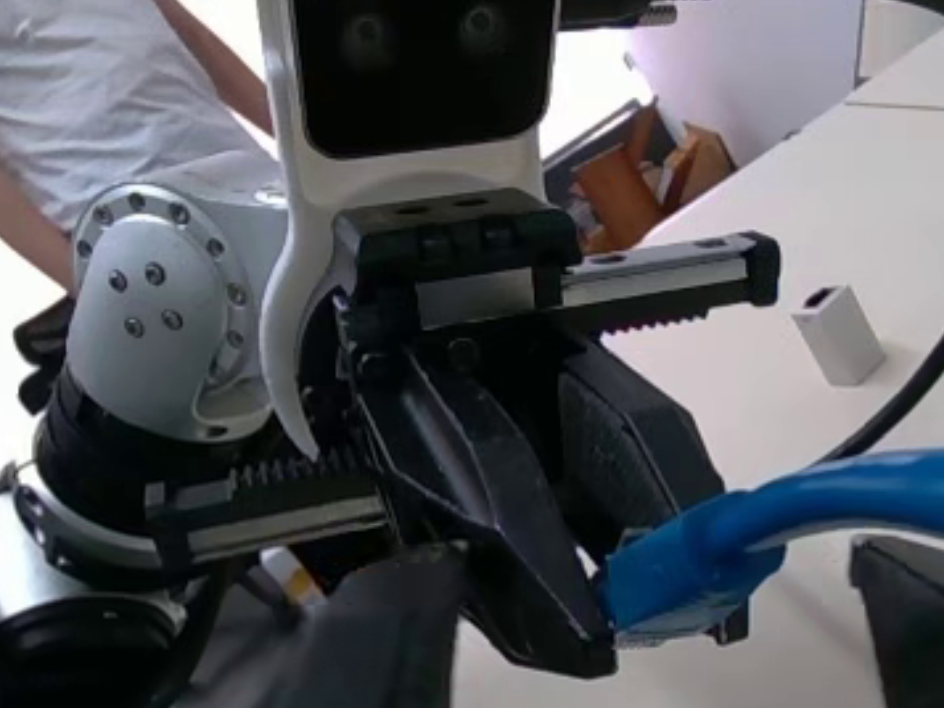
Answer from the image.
Please compute the straight-line distance between the person and the white coupler. Give it in mm.
1000 mm

Tell me if the white coupler would slide into a 10 mm opening without touching the sides.
no

Sanity check: how long is the white coupler really? Give it in mm.
39 mm

